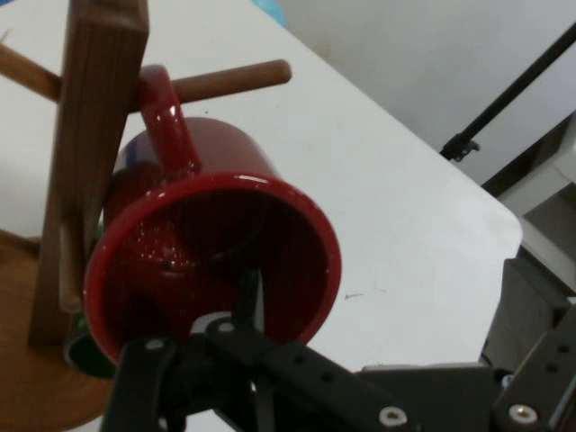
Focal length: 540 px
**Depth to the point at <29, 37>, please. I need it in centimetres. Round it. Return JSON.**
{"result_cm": 49}

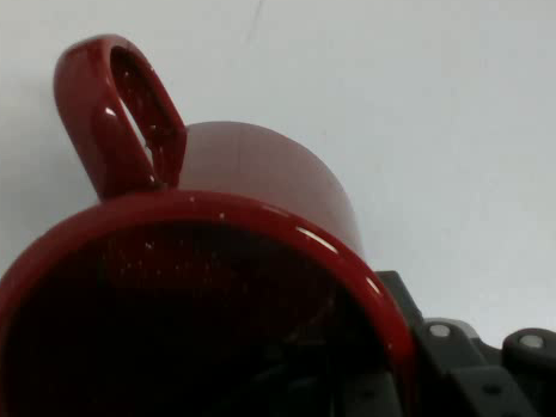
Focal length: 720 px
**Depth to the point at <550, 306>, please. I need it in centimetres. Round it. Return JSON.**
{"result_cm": 27}

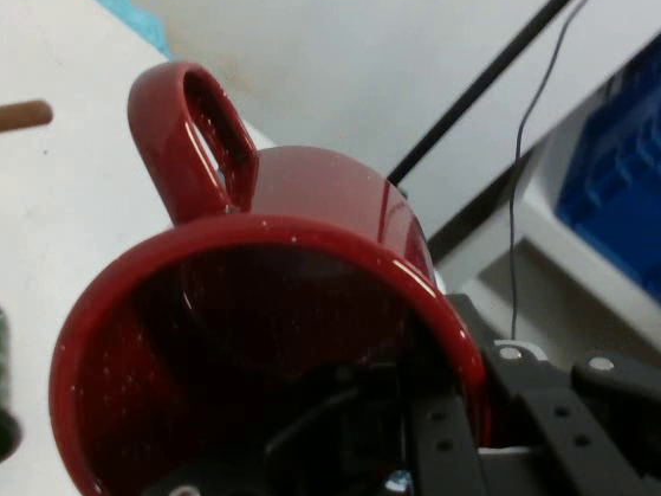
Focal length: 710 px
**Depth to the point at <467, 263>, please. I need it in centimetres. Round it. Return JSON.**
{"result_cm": 110}

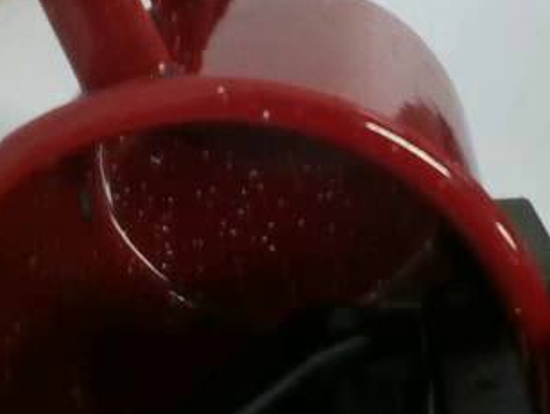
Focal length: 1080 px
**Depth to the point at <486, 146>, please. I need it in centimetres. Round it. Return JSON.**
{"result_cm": 44}

